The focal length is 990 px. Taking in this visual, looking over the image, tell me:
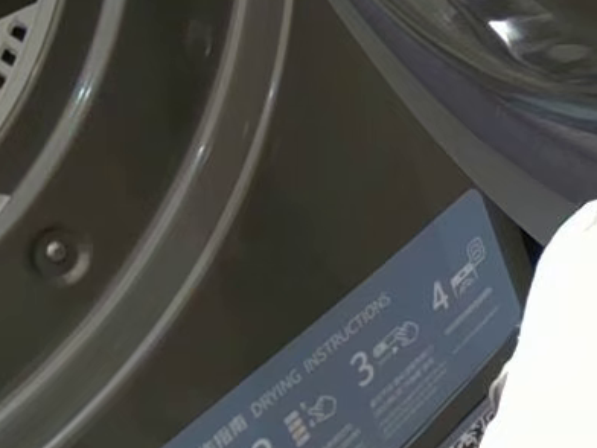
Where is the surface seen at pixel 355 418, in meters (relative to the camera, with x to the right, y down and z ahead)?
(0.029, 0.101, 0.521)

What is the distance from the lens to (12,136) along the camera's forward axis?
17.56 inches

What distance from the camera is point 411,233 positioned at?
541 millimetres

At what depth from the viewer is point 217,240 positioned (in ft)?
1.538

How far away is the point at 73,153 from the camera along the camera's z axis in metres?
0.454

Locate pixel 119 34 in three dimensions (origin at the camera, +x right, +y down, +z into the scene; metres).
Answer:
(-0.073, -0.079, 0.460)

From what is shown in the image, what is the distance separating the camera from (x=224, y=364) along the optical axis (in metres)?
0.472

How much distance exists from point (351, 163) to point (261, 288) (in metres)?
0.080

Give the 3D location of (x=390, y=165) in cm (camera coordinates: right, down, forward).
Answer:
(4.8, -3.1, 52.9)

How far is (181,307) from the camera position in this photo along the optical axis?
459 millimetres

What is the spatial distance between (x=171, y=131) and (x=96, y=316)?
0.287ft

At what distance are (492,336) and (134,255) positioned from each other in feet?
0.744

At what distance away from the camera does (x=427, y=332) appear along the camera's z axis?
552mm

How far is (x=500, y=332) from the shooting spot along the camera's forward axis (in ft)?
1.936

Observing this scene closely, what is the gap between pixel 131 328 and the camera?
0.453 metres
